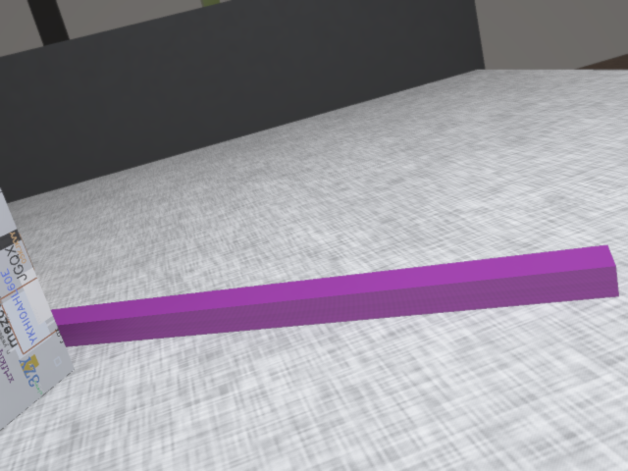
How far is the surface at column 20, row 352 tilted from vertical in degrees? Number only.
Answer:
0
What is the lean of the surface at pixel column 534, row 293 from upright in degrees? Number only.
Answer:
0
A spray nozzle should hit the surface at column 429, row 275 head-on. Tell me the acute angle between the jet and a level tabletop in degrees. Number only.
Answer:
90
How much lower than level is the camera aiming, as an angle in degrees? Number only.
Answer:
18
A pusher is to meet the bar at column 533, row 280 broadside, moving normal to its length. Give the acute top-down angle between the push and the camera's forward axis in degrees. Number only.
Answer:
16
